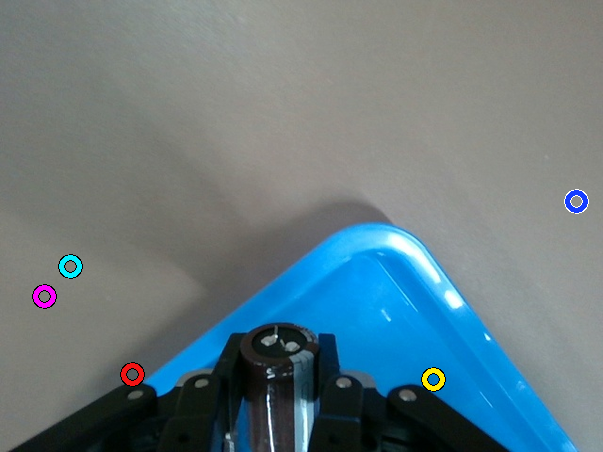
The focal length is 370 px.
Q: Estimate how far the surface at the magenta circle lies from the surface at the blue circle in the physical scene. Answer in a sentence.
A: I'd say 32.3cm.
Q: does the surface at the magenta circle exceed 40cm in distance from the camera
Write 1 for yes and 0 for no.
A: 0
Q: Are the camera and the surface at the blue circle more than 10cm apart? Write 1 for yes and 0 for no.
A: 1
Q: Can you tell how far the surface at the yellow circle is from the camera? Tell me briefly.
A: Somewhere near 23.5cm.
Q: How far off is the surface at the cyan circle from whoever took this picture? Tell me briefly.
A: 21.3cm or so.
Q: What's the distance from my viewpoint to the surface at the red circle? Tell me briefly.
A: About 23.0cm from the camera.
